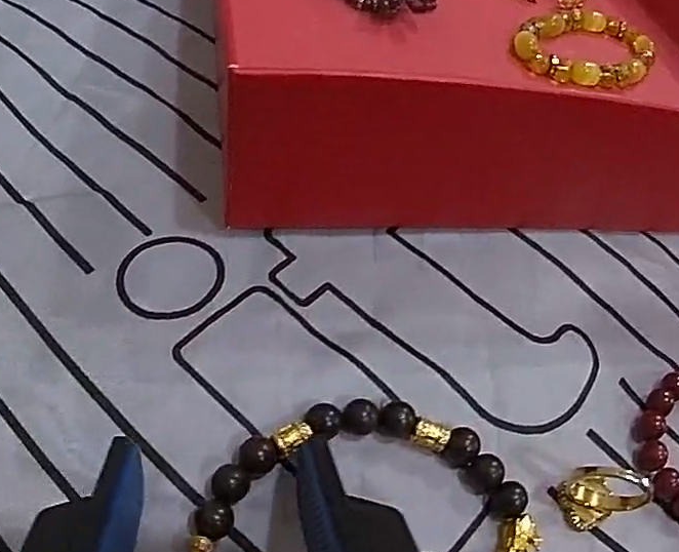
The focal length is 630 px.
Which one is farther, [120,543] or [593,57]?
[593,57]

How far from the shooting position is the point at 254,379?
13.5 centimetres

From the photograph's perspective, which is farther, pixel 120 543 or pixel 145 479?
pixel 145 479

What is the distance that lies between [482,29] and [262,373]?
18.0 cm

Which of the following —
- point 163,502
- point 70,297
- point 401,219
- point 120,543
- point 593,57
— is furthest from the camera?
point 593,57

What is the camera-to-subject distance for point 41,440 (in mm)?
117

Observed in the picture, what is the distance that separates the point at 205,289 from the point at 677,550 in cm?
13.4

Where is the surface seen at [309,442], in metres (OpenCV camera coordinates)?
(-0.005, 0.032, 0.117)

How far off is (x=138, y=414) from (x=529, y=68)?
0.190 m

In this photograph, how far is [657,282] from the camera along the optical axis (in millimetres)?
175

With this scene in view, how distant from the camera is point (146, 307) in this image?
5.54 inches

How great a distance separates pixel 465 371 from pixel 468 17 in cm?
16.5

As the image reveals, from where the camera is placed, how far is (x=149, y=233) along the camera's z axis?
15.4cm

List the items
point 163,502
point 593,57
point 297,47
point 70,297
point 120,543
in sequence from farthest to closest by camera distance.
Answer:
point 593,57 → point 297,47 → point 70,297 → point 163,502 → point 120,543

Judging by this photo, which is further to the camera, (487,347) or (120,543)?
(487,347)

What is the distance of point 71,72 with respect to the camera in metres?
0.187

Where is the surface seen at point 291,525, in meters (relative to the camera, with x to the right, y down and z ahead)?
(-0.008, 0.050, 0.119)

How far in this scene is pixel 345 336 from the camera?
0.146m

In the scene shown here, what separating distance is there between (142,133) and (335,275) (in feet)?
0.237

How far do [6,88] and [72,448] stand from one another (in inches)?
4.98

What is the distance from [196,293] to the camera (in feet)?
0.477

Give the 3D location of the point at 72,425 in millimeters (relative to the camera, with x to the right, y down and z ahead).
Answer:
(-55, 31, 121)

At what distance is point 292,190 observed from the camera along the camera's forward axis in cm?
14.7
